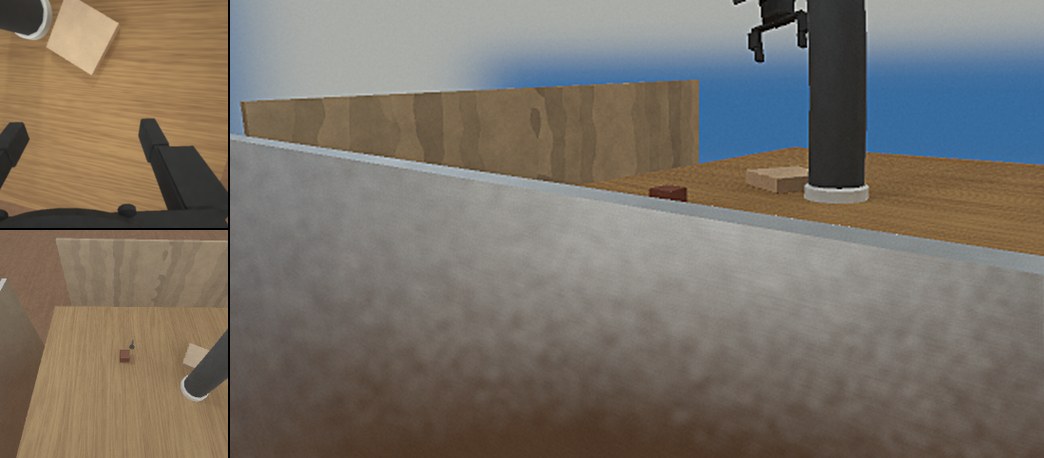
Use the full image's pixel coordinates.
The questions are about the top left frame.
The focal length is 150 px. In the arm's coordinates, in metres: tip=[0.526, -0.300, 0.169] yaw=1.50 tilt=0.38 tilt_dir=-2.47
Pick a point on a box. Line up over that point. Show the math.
Box: at (81, 34)
Going straight down, the gripper lands at: (119, 86)
Offset right in the image ≈ -0.065 m
Offset up in the image ≈ 0.093 m
Image right, in the arm's axes = (cos(yaw), sin(yaw)) = (cos(1.50), sin(1.50)) = (0.071, 0.997)
Image up, in the arm's axes = (-sin(yaw), cos(yaw)) = (-0.997, 0.071)
Move = offset right × image right + offset up × image up = -0.065 × (0.071, 0.997) + 0.093 × (-0.997, 0.071) = (-0.097, -0.058) m
New position = tip + move = (0.526, -0.300) + (-0.097, -0.058) = (0.429, -0.358) m
Distance to move = √((-0.097)² + (-0.058)²) = 0.113 m
Already lined up (within 0.02 m)? 0.113 ≥ 0.02, so no
